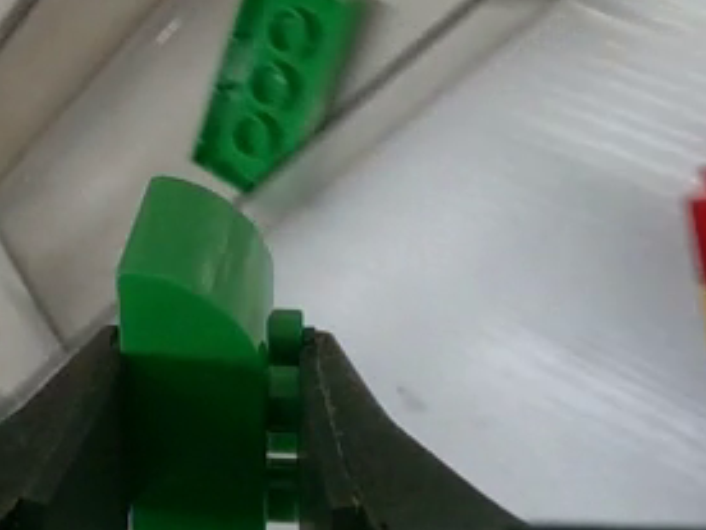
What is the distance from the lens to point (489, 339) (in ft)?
0.908

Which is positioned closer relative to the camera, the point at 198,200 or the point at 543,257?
the point at 198,200

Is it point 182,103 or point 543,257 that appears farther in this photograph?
point 182,103

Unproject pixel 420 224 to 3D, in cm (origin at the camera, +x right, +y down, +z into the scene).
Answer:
(1.8, -1.1, 27.9)

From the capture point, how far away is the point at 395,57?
0.270m

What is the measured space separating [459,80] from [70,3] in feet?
0.452

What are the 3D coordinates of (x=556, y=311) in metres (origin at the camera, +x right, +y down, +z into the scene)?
(0.052, 0.012, 0.266)

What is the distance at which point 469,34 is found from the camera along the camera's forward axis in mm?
258

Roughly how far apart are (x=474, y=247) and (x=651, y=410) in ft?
0.197

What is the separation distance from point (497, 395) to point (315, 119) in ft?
0.295

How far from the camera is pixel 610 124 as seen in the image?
0.813 feet

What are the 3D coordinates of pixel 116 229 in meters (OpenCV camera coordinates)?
(-0.080, -0.012, 0.332)

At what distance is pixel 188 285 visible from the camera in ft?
0.437

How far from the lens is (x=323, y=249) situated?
296 mm

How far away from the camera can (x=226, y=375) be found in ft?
0.448

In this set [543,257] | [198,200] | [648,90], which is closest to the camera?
[198,200]

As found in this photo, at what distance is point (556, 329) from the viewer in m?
0.267

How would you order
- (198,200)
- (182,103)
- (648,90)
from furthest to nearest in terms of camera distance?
(182,103) → (648,90) → (198,200)

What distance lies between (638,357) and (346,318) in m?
0.083

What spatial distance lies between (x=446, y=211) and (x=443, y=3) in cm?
5.5

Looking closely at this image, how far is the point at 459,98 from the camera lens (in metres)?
0.265

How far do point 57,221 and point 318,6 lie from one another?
0.441 feet
